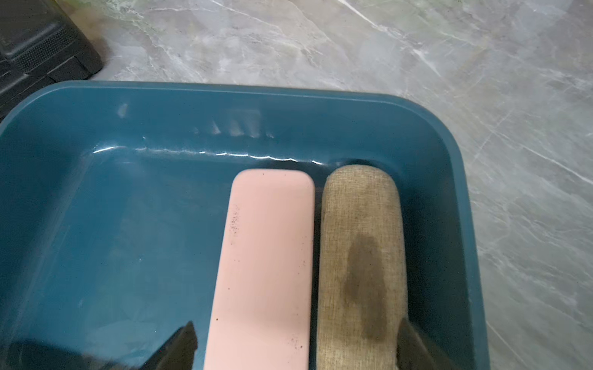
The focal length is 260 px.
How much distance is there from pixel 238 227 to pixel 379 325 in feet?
0.381

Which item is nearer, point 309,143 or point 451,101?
point 309,143

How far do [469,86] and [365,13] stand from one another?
0.150 metres

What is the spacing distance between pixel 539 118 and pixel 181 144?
1.153 feet

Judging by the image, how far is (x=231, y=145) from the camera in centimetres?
24.5

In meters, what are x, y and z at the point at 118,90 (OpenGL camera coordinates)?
(-0.148, 0.073, -0.212)

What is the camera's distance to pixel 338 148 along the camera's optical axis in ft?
0.761

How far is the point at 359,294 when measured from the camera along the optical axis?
170 millimetres

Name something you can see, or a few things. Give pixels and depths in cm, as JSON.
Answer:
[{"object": "pink case", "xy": [262, 283], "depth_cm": 18.0}, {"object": "stained tan case", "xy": [360, 283], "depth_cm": 17.3}]

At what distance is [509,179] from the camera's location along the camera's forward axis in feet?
0.778

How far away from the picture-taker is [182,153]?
0.833 feet

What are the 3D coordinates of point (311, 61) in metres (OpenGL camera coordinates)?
(0.017, 0.135, -0.307)

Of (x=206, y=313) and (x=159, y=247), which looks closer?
(x=206, y=313)

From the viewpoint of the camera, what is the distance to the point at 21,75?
0.267m

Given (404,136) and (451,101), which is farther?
(451,101)

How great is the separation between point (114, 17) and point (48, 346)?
384 mm

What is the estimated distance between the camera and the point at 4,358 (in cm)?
19.2

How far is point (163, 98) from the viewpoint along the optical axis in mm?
213
